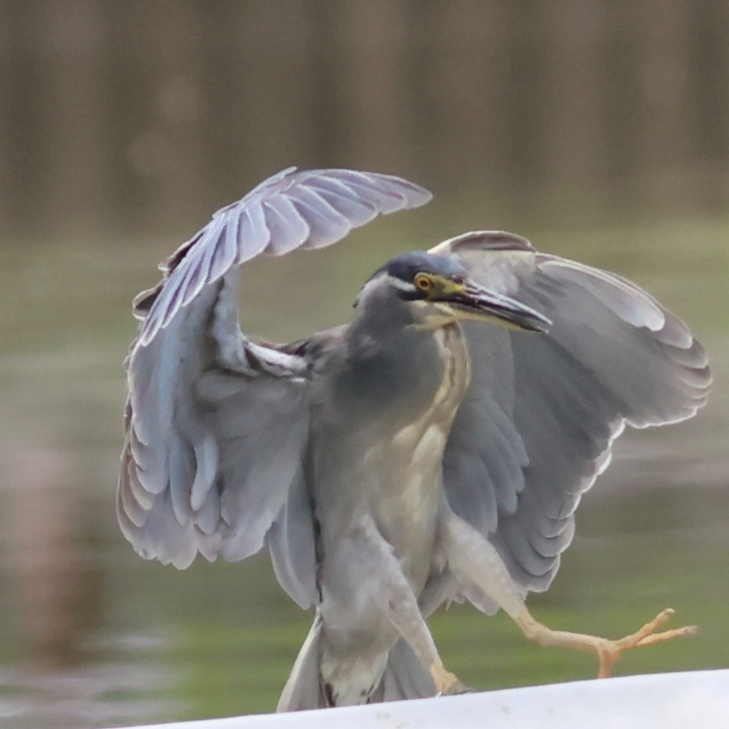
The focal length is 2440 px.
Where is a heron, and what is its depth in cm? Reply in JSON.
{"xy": [391, 429], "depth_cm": 136.2}
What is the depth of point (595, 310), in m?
1.412
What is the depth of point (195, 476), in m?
1.386
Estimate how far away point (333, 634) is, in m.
1.406
